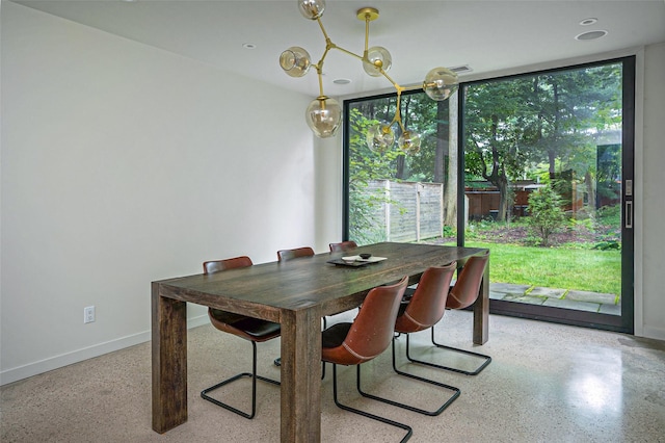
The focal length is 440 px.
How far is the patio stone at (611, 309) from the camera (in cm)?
406.8
